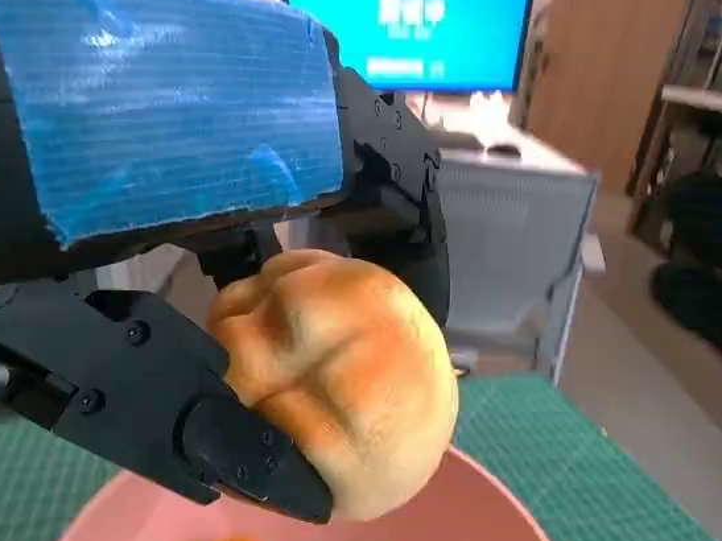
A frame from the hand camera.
bowl visible? True or false?
true

Is the spot at (710, 31) out past 6.7 metres from the camera? True or false?
false

Quick one: the spot at (685, 389) or the spot at (721, 0), which is farther out from the camera? Tell me briefly.
That would be the spot at (721, 0).

